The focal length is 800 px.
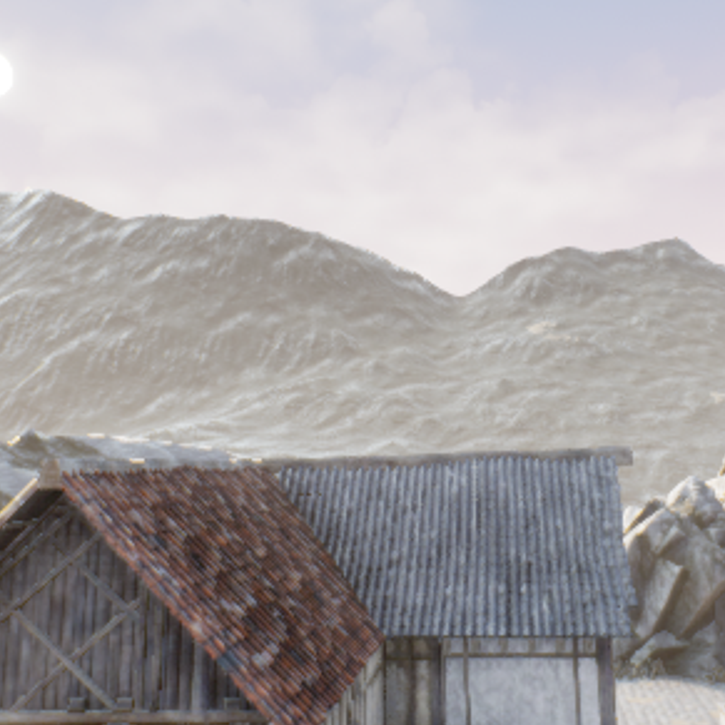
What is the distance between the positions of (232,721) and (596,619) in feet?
22.3

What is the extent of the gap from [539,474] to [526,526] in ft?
4.07

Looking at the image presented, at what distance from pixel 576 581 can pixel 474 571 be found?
6.14 ft

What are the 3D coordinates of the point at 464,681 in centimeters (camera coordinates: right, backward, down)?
(197, -1489, 578)

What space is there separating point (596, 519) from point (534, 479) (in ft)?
5.00

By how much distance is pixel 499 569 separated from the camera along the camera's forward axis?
49.1 feet

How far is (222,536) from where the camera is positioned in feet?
40.7

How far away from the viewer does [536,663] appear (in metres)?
14.7

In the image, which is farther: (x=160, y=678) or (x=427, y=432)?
(x=427, y=432)

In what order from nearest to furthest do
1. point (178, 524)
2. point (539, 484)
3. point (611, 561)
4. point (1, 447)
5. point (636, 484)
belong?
point (178, 524)
point (611, 561)
point (539, 484)
point (1, 447)
point (636, 484)

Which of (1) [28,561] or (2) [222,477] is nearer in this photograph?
(1) [28,561]

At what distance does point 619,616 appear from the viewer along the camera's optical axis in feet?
45.4

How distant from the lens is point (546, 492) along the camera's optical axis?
52.3ft

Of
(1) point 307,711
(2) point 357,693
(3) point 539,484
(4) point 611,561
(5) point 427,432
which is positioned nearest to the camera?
(1) point 307,711

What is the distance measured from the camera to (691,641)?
73.4 feet

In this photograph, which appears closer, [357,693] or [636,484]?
[357,693]

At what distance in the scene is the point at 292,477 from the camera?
17.4m

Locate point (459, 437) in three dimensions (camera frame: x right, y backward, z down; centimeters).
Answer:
(962, -7536, 711)

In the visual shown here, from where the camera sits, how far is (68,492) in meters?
10.1

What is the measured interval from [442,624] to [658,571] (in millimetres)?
11871

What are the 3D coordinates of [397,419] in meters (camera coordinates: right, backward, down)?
(3.95, -79.01, 5.65)

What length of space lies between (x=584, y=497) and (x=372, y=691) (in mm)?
5344

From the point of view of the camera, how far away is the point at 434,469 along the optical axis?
16.9 m
